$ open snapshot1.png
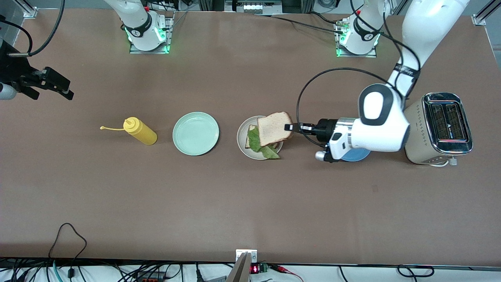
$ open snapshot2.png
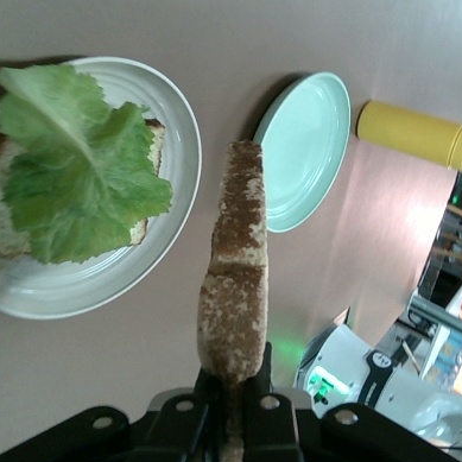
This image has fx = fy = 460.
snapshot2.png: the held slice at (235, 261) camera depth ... 14.5 centimeters
